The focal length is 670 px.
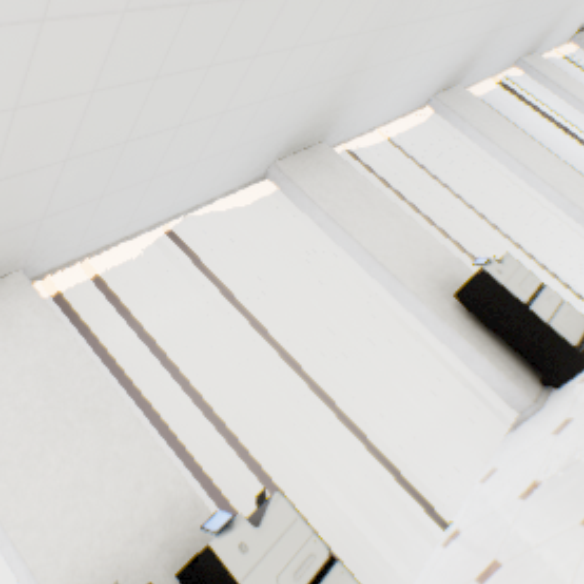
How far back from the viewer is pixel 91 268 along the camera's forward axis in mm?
5130

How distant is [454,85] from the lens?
10.2m

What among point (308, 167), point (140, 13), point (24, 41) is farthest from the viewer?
point (308, 167)

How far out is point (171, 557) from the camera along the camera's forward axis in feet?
12.2

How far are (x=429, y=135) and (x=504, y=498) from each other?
20.0ft

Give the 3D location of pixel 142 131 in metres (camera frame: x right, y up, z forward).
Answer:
(-0.94, 1.01, 4.05)

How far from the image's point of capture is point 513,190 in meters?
9.62

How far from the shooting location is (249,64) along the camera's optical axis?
4.48 meters

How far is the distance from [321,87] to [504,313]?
243 centimetres

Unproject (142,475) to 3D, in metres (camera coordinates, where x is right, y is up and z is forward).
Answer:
(-0.86, -0.99, 3.88)

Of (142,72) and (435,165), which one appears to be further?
(435,165)

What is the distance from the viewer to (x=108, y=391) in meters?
4.07

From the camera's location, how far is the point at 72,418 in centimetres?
384

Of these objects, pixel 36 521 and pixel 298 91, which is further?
pixel 298 91

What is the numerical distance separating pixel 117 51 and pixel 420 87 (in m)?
6.20

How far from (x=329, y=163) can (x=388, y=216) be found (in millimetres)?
789

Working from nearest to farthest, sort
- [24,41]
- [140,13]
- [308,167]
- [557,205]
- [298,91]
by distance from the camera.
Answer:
[24,41] → [140,13] → [298,91] → [308,167] → [557,205]

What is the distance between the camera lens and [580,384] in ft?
18.9

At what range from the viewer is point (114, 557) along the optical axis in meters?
3.55

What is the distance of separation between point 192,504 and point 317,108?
12.4 ft

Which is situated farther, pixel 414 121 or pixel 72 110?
pixel 414 121

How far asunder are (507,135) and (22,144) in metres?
8.01

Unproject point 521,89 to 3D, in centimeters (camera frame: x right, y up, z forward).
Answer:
(406, 376, 1287)
